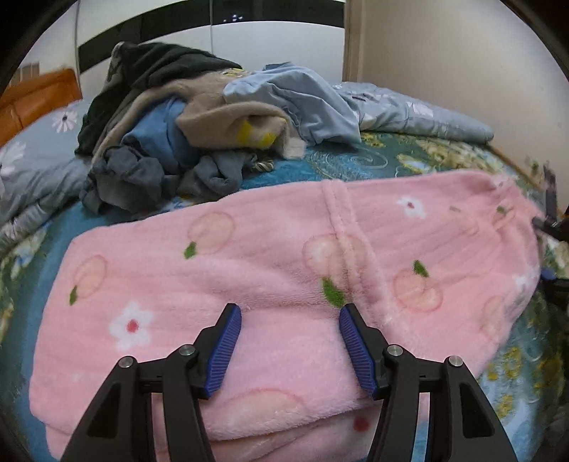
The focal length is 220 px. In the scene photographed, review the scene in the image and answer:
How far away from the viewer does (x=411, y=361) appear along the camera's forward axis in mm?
65

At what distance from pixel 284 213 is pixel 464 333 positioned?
6.29 inches

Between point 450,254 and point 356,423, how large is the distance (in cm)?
15.4

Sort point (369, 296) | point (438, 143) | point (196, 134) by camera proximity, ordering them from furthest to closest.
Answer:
point (438, 143) > point (196, 134) > point (369, 296)

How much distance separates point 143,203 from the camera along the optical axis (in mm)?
237

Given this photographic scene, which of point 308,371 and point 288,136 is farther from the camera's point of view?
point 288,136

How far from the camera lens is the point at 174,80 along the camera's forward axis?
0.722 feet

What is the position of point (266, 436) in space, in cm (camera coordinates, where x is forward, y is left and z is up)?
(7.1, 1.0, -8.4)

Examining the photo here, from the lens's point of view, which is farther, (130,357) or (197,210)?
(197,210)

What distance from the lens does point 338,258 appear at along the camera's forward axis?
0.132 metres

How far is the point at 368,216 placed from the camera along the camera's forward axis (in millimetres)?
164

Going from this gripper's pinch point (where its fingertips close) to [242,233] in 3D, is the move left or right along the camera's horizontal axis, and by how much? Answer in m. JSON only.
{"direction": "left", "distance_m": 0.032}

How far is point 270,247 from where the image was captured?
0.461ft

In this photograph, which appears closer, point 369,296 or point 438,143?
point 369,296

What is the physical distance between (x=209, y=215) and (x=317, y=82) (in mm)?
310

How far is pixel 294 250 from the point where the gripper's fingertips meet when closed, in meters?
0.035

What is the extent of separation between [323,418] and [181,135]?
1.054 feet

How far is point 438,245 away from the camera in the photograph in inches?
6.12

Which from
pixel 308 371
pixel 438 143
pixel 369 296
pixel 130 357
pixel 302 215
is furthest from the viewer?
pixel 438 143

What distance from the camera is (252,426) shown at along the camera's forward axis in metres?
0.067

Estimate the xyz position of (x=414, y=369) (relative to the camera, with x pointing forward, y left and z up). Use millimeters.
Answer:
(60, -45, -43)

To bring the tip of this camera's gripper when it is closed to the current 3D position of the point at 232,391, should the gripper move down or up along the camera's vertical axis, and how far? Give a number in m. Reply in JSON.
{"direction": "down", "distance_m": 0.028}

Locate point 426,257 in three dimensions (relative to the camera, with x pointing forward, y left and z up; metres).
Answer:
(0.149, -0.110, -0.007)

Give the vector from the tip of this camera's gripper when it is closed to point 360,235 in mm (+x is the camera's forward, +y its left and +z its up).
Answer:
(13, -50, 45)

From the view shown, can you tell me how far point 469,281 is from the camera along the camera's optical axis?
134 millimetres

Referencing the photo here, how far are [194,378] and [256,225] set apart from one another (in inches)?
4.39

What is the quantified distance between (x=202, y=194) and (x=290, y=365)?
0.721 ft
